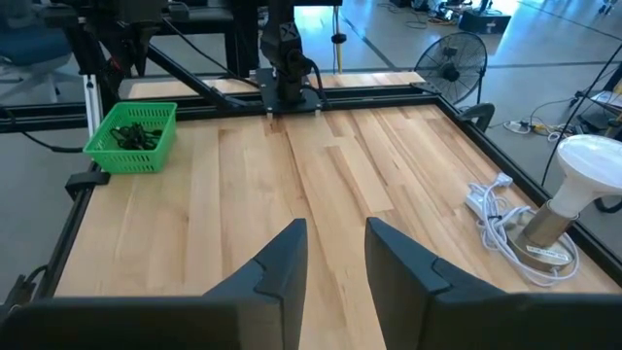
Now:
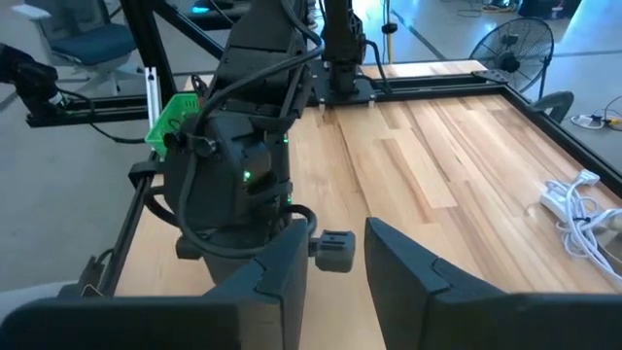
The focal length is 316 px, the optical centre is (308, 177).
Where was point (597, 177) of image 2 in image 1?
[510, 179]
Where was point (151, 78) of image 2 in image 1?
[90, 85]
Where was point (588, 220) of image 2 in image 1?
[500, 217]
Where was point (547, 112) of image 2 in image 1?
[474, 121]
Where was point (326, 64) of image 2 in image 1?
[274, 73]
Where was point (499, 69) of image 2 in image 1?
[441, 78]
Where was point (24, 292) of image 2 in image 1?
out of view
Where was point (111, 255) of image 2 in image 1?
[44, 272]
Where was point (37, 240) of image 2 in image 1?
out of view
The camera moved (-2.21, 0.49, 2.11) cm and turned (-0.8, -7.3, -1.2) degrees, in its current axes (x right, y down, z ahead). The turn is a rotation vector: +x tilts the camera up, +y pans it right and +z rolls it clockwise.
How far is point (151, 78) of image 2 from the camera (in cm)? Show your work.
Match in image 1: (90, 85)
Lens distortion: small
Corrected for the turn = (90, 85) rotated by (0.8, 7.3, 1.2) degrees = (146, 83)
Shift in x = 146 - 151 = -5 px, too small to triangulate
Depth by eye ≈ 58.5 cm
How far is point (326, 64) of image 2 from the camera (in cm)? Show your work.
Match in image 1: (274, 73)
Lens distortion: small
Corrected for the turn = (274, 73) rotated by (0.8, 7.3, 1.2) degrees = (317, 68)
Shift in x = 317 - 326 = -9 px, too small to triangulate
Depth by eye ≈ 76.5 cm
